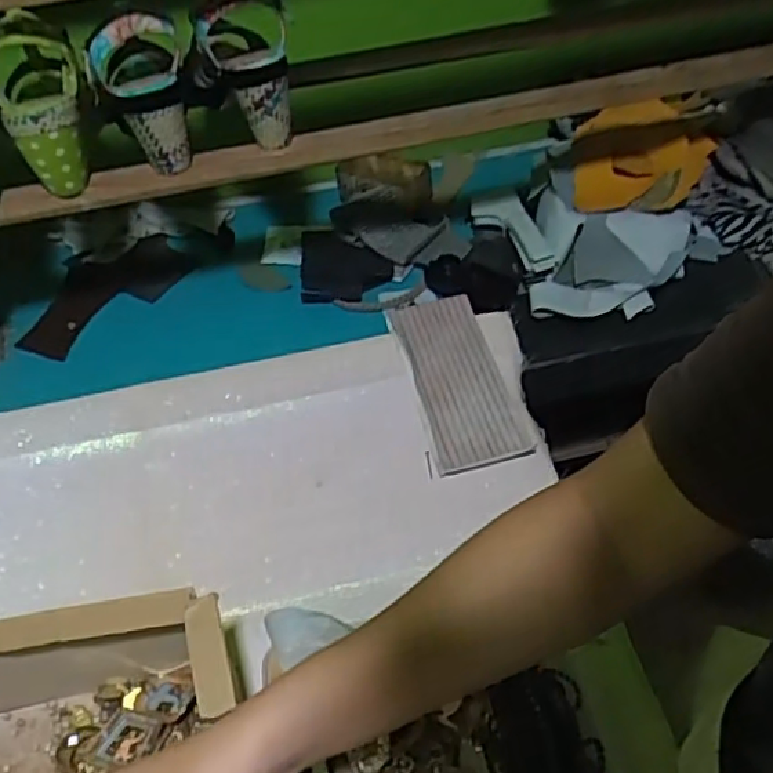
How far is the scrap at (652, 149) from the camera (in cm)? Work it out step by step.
Edges: (571, 147), (716, 147)
True span ≈ 17.6 cm
Span in pixels = 716 - 571 = 145 px
Focal length ≈ 800 px
Distance = focal length × true span / span in pixels = 800 × 17.6 / 145 = 97.1 cm
